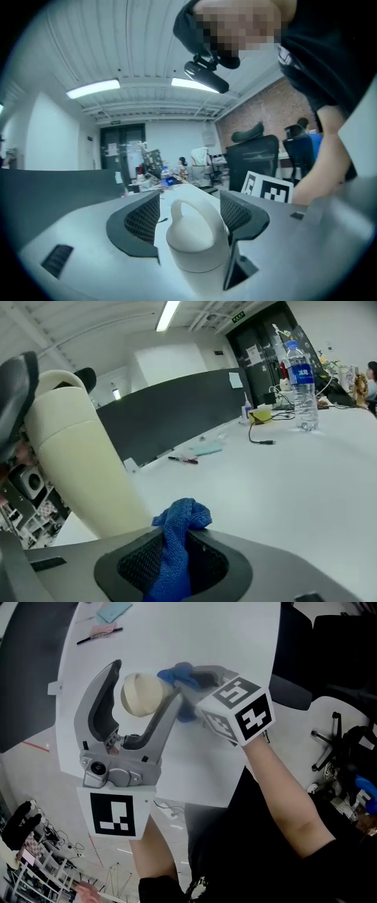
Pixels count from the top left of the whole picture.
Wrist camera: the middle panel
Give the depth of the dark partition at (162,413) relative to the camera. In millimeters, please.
Somewhere near 408 mm.
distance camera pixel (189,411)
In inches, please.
Around 17.8 in.
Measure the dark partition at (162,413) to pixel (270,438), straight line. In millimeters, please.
Just about 340 mm.
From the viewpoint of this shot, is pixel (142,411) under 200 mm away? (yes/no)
no
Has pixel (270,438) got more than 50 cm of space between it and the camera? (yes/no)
no
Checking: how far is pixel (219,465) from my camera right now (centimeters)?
It's roughly 23.8 cm from the lens.
